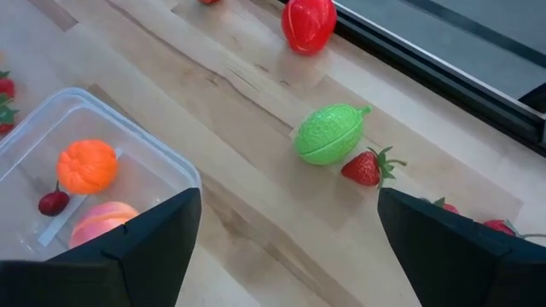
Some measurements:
Query: A person facing the same way as the camera: which side of the dark cherry at (53, 202) is the strawberry at (367, 167) on for them, left or right?
Result: right
Query: For someone standing opposite the camera and facing it, is the strawberry at (367, 167) to their left or right of the dark cherry at (53, 202)?
Result: left
